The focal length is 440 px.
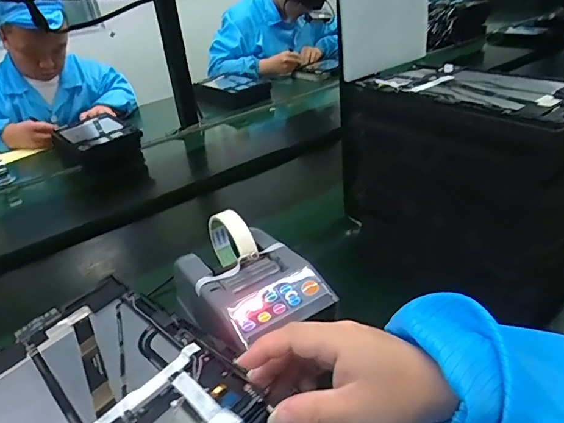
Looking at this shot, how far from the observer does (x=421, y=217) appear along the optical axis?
1.844 ft

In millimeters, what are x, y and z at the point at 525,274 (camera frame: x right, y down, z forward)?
(288, 75, 528)

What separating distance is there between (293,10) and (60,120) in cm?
95.0

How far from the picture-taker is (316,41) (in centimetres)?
175.0

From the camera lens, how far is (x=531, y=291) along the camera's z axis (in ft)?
1.76

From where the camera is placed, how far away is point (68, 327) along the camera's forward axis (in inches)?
14.58

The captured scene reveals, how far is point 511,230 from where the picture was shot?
491 mm

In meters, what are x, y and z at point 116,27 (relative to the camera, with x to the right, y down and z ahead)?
(-0.869, -0.964, 2.309)

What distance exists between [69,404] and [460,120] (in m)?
0.42

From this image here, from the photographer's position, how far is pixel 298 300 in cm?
42.2

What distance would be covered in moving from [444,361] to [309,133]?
1.74 m

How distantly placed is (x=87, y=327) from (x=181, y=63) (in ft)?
3.16

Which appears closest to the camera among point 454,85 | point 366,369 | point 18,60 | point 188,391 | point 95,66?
point 366,369

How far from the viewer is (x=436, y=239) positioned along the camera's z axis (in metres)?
0.57

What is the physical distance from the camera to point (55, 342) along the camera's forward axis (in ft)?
1.18

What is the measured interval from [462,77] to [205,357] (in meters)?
0.46

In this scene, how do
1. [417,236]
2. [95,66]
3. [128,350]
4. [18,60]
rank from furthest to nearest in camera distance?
[95,66] → [18,60] → [417,236] → [128,350]

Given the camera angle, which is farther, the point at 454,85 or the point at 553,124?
the point at 454,85

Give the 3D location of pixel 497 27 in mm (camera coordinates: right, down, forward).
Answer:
(996, -853, 2063)

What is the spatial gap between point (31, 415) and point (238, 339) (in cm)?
16.4

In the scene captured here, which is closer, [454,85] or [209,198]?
[454,85]

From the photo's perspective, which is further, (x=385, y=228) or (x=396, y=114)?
(x=385, y=228)

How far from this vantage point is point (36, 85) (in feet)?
4.37
